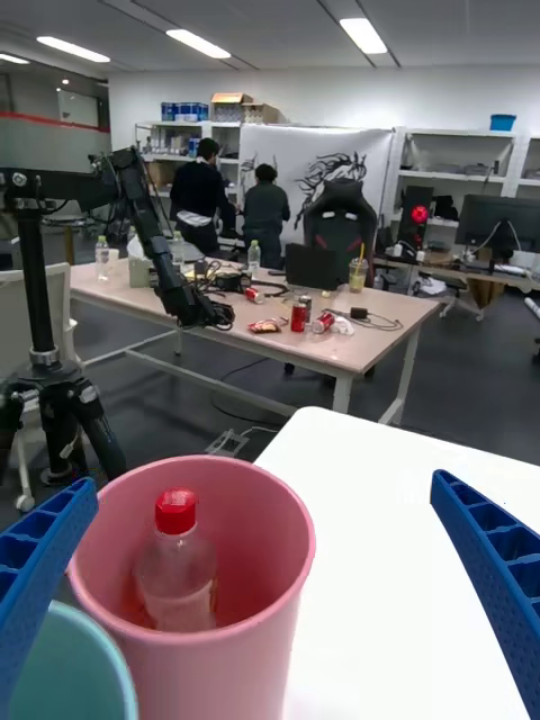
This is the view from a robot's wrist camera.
* **camera range to the bottle located at (177, 568):** 0.3 meters.
* **measured depth of point (477, 271):** 3.1 meters.
* **point (257, 528) z-depth:** 0.4 meters.
* **direct distance the bottle located at (177, 568)–the pink bin located at (242, 630):** 0.1 meters.
* **closest to lens, point (179, 341) or the pink bin located at (242, 630):** The pink bin located at (242, 630).
* **3D distance between point (477, 271) and point (179, 341):** 2.2 meters.
* **depth to point (376, 676):** 0.4 meters.
* **point (140, 439) distance from lens:** 2.3 meters.
